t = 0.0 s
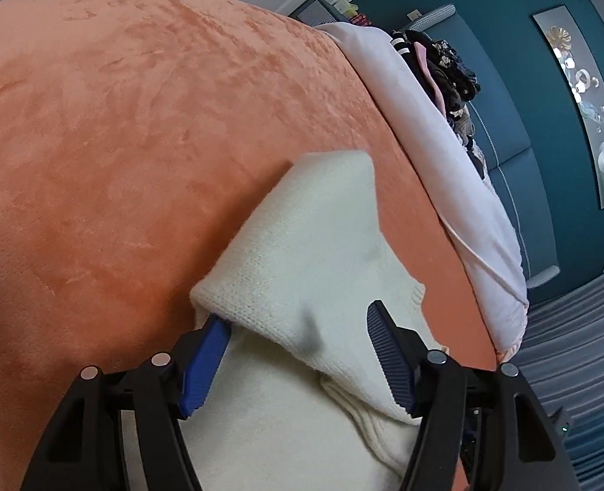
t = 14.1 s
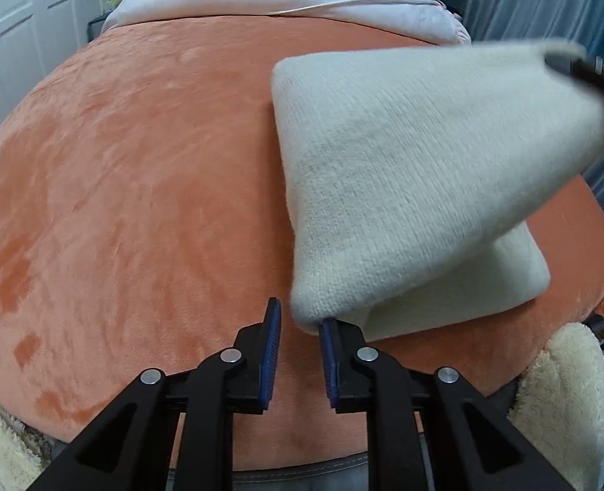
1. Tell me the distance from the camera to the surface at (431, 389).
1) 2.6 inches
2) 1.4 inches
1) 2.6 inches
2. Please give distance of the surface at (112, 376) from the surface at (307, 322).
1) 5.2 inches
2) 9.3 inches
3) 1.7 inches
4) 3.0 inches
1) 5.2 inches
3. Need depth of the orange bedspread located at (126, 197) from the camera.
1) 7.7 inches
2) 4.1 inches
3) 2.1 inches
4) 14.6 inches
1) 7.7 inches
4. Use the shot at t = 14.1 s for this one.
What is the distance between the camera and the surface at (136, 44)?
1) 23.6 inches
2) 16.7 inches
2) 16.7 inches
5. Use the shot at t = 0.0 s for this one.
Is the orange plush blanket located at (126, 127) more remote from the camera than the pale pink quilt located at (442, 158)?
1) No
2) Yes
1) No
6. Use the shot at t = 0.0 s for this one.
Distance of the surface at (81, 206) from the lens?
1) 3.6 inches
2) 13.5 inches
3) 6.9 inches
1) 3.6 inches
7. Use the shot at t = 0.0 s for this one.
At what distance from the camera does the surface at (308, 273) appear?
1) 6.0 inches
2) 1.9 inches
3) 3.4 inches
1) 6.0 inches
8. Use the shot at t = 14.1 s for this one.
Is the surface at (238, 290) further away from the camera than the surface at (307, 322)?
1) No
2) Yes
2) Yes
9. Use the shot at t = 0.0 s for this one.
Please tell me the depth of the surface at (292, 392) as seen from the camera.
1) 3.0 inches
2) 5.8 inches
2) 5.8 inches
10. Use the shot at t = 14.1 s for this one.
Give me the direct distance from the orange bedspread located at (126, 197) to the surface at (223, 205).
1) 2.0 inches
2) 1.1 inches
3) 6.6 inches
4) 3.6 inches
4) 3.6 inches
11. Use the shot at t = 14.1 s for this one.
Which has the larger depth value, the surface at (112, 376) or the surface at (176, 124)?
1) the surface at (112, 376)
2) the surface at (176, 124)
2) the surface at (176, 124)
